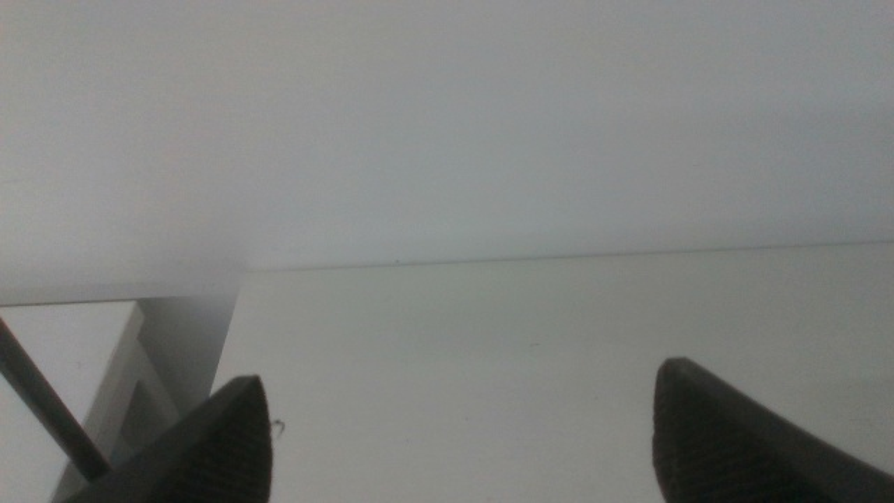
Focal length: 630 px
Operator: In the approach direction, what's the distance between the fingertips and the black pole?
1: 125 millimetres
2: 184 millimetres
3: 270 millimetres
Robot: 3: 270 millimetres
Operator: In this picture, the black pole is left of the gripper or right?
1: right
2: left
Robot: 2: left
